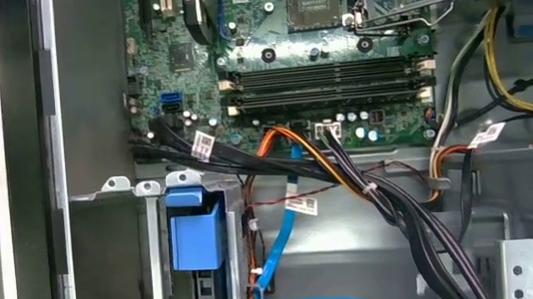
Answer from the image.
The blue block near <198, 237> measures 2.8cm across.
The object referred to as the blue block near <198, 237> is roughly 4.0cm long.
